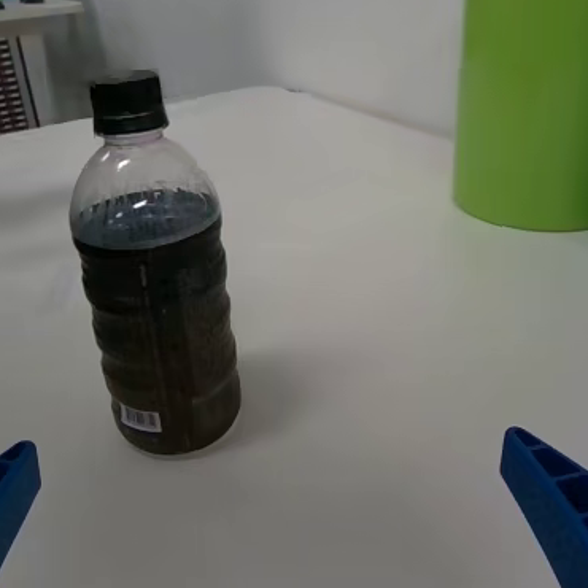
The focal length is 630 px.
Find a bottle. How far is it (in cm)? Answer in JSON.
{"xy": [158, 274], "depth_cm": 26.9}
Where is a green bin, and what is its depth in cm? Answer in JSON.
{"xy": [553, 80], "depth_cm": 45.0}
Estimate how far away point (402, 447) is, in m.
0.313
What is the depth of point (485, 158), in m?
0.512
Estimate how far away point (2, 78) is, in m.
2.815
